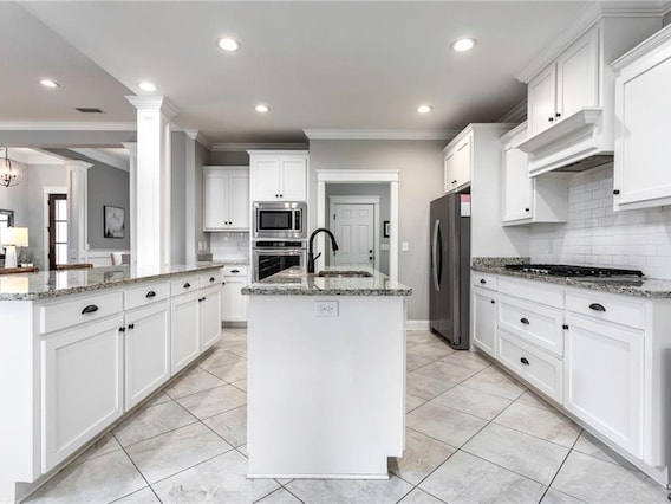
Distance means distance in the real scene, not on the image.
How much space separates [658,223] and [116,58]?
3819mm

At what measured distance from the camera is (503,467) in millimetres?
1677

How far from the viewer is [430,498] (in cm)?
146

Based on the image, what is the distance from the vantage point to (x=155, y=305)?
228cm

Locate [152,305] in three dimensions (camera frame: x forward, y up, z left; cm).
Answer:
(225, -35, 118)

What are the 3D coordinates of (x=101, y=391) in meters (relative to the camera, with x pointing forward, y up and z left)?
(1.77, -0.71, 1.20)

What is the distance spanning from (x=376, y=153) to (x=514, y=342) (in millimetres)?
2688

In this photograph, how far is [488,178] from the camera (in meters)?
3.51

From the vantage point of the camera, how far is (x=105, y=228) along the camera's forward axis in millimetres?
6933

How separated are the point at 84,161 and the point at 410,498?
7273mm

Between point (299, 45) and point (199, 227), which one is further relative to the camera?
point (199, 227)

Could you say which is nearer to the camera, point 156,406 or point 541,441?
point 541,441

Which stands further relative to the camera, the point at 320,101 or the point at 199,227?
the point at 199,227

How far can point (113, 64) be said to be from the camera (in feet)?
8.81

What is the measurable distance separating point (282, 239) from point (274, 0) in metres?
2.75

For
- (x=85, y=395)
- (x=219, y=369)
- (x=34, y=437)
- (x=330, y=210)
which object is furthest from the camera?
(x=330, y=210)

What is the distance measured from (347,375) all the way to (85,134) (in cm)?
475

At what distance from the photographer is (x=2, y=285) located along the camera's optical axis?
156 cm

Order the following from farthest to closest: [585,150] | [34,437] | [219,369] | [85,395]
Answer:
[219,369]
[585,150]
[85,395]
[34,437]

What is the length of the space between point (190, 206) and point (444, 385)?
3.61 m

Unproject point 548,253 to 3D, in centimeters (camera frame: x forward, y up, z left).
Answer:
(321, -2, -194)

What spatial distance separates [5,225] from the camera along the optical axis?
6.48m

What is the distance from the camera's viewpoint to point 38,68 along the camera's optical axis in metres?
2.91
